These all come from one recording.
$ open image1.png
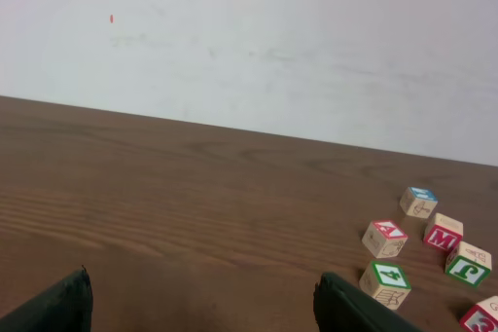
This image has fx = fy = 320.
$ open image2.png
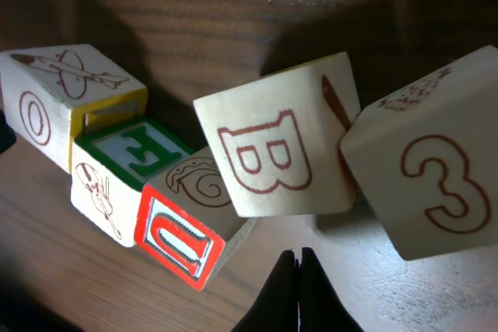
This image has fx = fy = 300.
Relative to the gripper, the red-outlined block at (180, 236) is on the left.
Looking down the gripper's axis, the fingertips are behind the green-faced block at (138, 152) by 1.9 centimetres.
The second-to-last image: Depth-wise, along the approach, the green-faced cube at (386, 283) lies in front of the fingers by 14.3 centimetres.
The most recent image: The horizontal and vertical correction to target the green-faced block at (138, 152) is 5.0 centimetres left and 3.4 centimetres up.
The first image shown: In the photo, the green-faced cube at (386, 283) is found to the right of the gripper.
